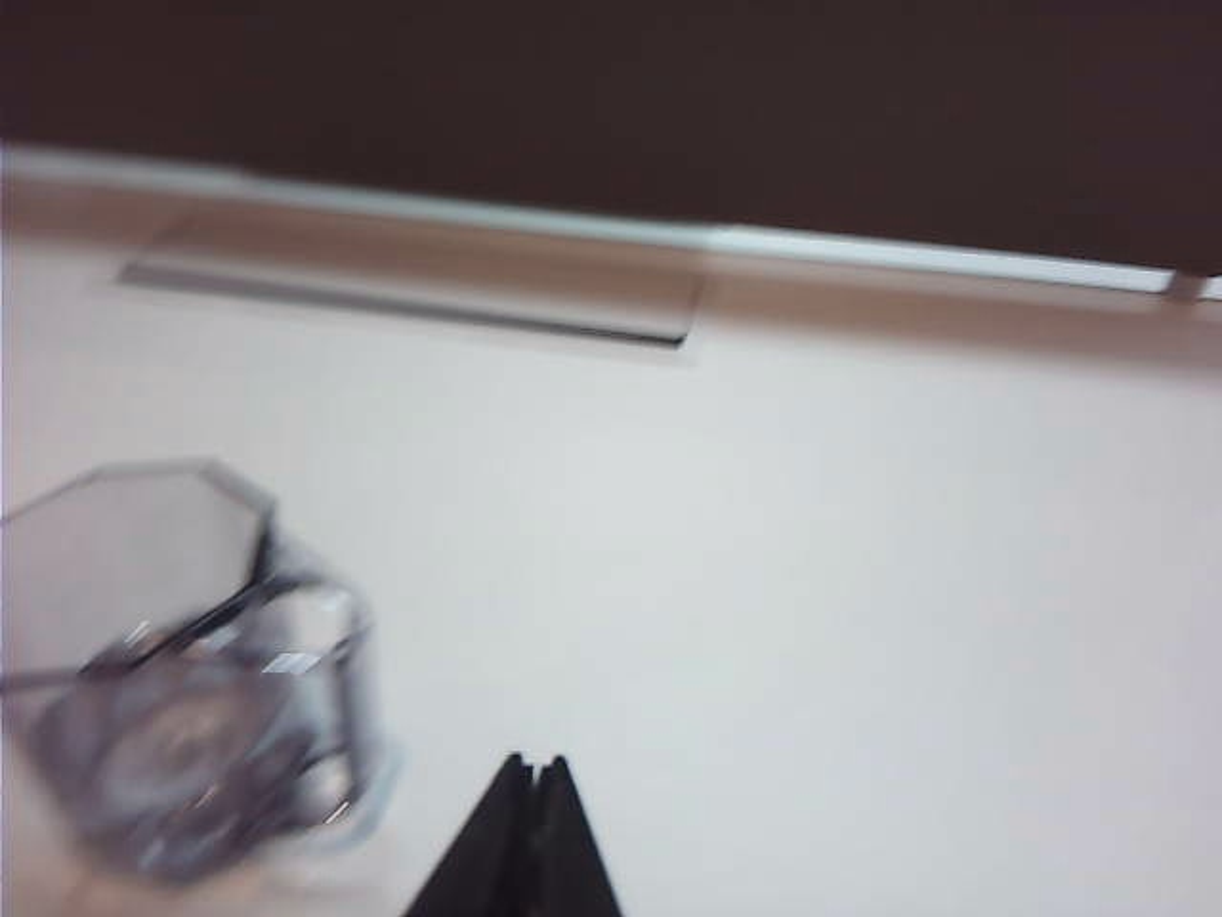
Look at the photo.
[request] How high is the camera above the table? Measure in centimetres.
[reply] ~26.5 cm
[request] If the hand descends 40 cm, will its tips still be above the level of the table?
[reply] No
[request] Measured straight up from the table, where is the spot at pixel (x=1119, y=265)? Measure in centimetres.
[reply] ~2.3 cm
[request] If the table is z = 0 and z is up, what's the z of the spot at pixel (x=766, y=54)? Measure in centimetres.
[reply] ~13.2 cm
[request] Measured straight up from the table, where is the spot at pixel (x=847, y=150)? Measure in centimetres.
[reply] ~8.0 cm
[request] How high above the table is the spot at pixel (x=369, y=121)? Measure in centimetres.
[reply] ~6.6 cm
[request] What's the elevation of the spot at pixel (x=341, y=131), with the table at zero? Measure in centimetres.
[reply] ~5.6 cm
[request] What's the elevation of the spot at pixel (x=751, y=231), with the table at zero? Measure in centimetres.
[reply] ~1.7 cm
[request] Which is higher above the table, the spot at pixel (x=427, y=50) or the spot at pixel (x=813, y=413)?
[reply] The spot at pixel (x=427, y=50)
